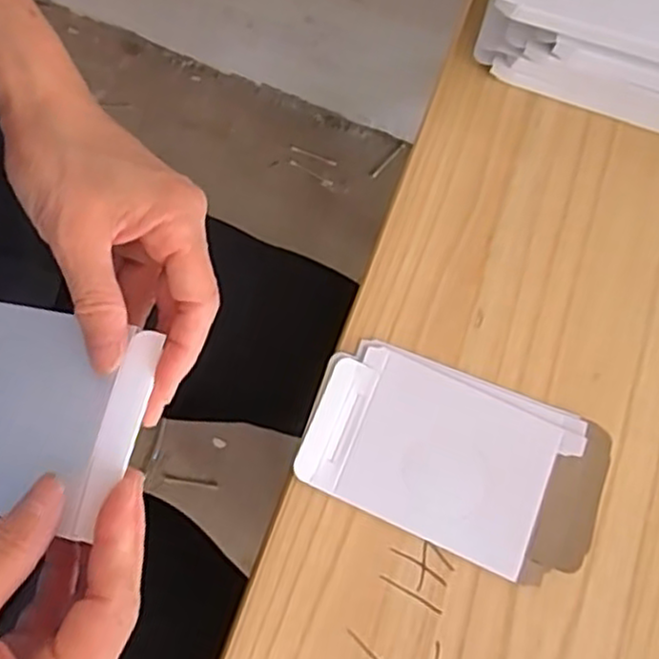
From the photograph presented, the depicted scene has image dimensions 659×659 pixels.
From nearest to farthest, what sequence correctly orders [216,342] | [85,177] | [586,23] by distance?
[85,177], [586,23], [216,342]

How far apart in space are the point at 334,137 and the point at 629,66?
57.3cm

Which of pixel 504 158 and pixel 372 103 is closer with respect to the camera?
pixel 504 158

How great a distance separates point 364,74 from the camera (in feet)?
2.83

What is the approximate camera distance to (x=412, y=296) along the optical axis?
49.7 cm

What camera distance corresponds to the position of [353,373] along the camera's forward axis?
0.48 m

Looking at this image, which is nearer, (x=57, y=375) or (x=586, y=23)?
(x=57, y=375)

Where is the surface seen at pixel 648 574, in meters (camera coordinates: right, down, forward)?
(0.194, 0.147, 0.484)

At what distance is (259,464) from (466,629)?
47.5 cm

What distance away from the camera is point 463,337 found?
0.49 m

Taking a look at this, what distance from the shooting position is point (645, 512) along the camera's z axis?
1.600 feet

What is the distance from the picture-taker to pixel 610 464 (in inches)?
19.21

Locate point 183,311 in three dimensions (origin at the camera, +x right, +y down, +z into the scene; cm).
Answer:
(-6.0, -0.8, 28.7)

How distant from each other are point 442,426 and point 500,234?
0.469 feet

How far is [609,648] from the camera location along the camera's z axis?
18.72 inches

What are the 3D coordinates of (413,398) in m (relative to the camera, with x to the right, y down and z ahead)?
(0.053, 0.042, 0.480)

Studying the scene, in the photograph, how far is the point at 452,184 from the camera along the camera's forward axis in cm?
51.5

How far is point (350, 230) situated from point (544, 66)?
1.665ft

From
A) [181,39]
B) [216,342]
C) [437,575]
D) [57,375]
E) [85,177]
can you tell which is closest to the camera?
[85,177]

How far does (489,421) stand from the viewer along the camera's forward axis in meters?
0.48

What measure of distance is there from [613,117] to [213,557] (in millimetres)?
437

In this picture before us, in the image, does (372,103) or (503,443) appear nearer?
(503,443)

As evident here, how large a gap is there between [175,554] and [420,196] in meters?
0.32
